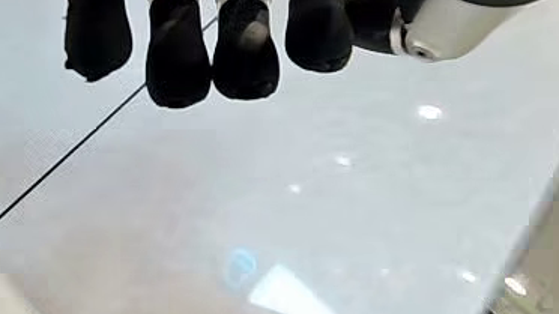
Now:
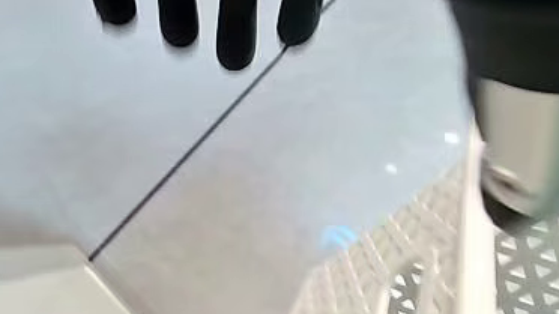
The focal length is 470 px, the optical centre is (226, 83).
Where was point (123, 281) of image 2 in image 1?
[4, 260]
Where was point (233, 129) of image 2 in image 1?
[121, 125]
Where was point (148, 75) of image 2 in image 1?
[44, 73]
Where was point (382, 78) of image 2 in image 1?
hidden
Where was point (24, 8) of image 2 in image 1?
out of view
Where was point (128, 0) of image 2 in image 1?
moved
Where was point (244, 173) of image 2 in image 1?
[128, 164]
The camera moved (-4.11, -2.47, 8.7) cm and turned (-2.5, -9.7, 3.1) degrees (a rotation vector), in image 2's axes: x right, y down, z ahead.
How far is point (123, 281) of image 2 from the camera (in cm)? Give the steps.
Match in image 1: (4, 260)
Lens distortion: small
Corrected for the turn = (4, 260) rotated by (2.5, 9.7, -3.1) degrees = (106, 236)
Parallax in y = 236 - 281 = -45 px
Pixels from centre = 236 - 83 = 153 px
Depth = (focal length * move down - pixels from centre * move ahead) / parallax = (470 * (-2.47) - 153 * 8.7) / (-45) = (-1160.9 - 1331.1) / (-45) = -2492 / (-45) = 55.4 cm
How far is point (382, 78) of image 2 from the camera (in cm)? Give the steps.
Match in image 1: hidden, so can't triangulate
Depth by eye ≈ 63.5 cm
